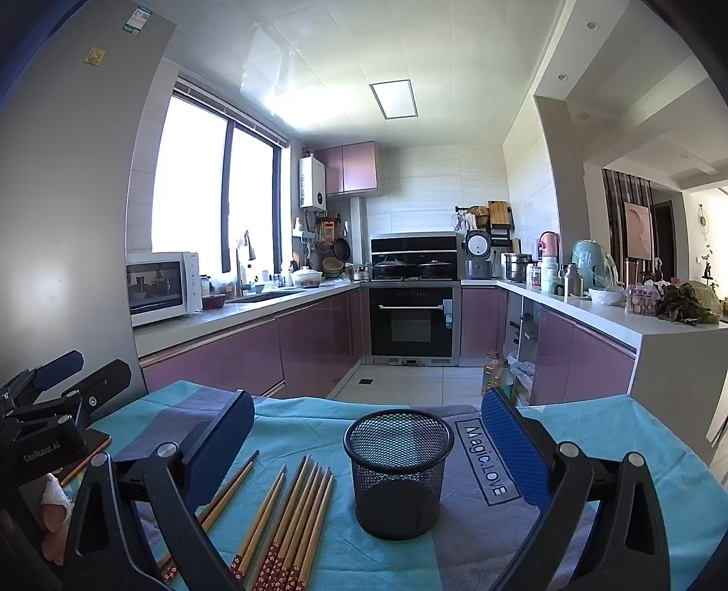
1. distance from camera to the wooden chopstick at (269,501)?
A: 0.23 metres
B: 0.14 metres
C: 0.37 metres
A: 0.23 metres
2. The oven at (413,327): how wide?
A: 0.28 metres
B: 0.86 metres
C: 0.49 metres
B: 0.86 metres
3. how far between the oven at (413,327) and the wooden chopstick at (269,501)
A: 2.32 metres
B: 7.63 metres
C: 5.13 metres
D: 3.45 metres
A: 2.32 metres
